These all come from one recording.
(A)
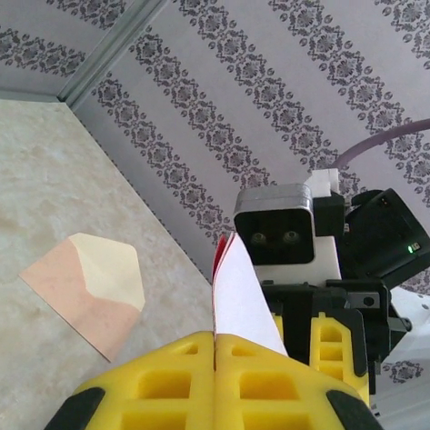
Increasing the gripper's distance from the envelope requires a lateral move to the right.
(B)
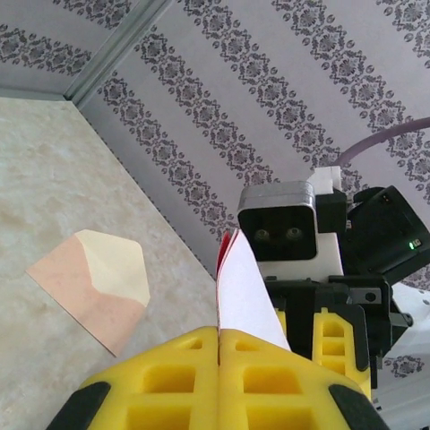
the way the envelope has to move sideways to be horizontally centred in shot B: right.
